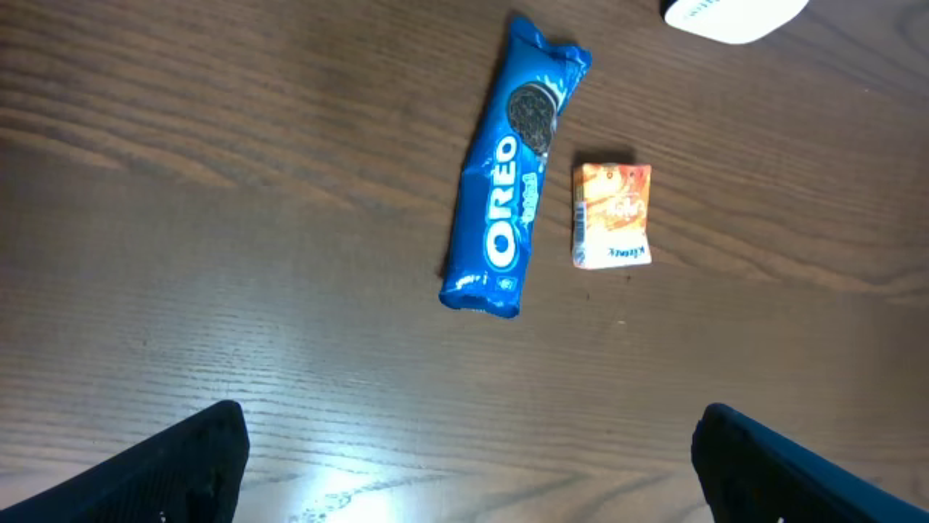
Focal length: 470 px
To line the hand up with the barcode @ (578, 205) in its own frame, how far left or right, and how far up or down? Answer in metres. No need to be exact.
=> right: 0.08 and down: 0.04
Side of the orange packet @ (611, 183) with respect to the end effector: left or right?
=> right
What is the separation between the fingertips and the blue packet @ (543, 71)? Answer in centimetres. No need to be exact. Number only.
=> 27
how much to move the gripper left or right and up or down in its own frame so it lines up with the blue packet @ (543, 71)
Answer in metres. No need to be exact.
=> right: 0.05 and up: 0.05
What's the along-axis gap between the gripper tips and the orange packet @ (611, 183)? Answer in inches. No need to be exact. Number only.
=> 10
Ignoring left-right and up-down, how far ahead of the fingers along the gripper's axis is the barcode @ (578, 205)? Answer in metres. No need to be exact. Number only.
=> 0.25
